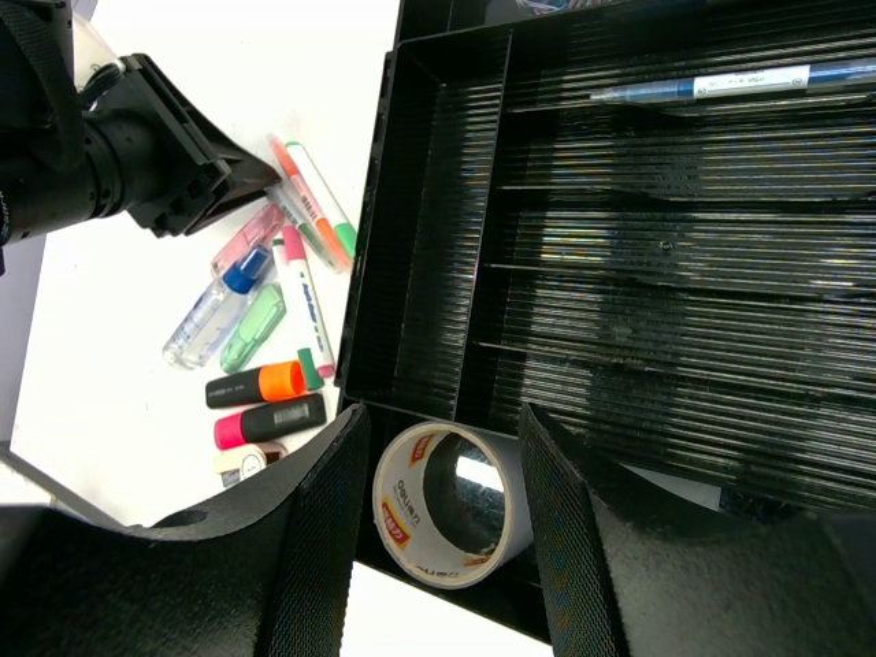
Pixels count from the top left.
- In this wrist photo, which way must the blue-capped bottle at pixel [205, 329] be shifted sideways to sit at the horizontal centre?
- Right.
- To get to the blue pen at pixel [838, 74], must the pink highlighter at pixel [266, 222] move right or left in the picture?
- Right.
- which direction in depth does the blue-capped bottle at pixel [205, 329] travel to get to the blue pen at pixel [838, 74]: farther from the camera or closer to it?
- Closer.
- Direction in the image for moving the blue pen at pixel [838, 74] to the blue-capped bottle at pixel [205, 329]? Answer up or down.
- Down.
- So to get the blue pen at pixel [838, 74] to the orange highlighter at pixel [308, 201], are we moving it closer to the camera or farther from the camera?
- Farther.
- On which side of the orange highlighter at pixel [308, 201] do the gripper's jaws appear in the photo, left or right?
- Right.
